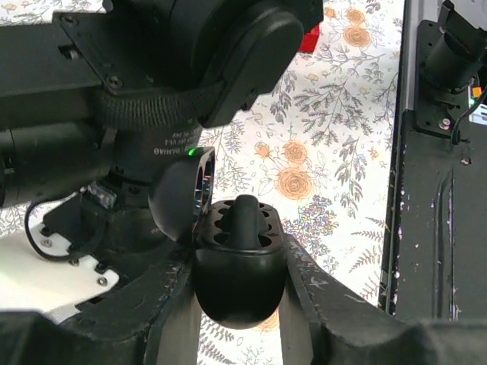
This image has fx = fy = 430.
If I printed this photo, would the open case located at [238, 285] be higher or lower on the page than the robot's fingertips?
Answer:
Lower
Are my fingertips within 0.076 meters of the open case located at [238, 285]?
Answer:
Yes
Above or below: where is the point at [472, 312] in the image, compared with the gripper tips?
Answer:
Below
